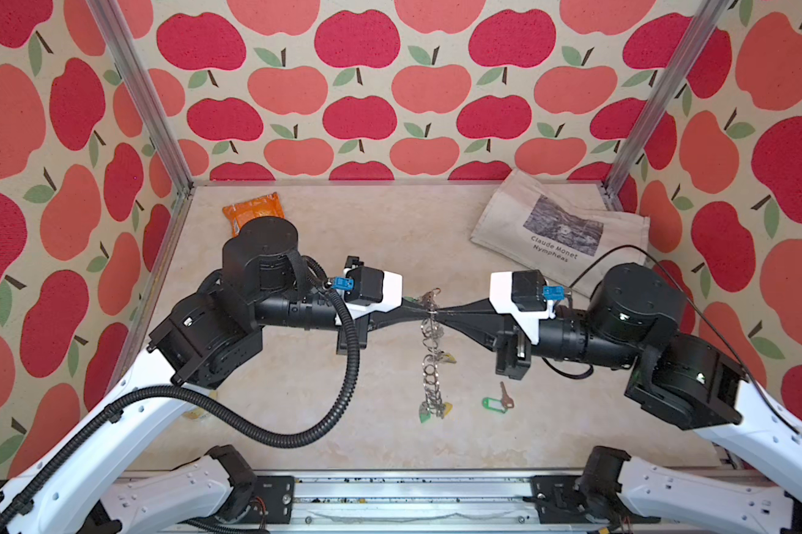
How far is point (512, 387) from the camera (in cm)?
87.0
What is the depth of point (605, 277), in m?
0.418
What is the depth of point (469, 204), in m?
1.197
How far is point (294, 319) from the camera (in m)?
0.475
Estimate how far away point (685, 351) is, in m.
0.439
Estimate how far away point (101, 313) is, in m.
0.907
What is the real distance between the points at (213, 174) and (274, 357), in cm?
59.3
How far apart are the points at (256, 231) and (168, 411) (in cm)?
18.6
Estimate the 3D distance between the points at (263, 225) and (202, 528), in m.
0.464
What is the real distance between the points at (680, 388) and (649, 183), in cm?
84.6
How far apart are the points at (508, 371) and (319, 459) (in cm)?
47.6
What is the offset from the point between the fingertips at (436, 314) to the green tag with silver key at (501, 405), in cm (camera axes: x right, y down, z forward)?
17.0, 24.0, 33.5
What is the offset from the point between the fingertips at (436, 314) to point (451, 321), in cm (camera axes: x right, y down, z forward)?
1.7, 0.8, -0.2
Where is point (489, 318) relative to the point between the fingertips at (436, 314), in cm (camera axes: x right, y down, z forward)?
5.1, -0.3, -4.0
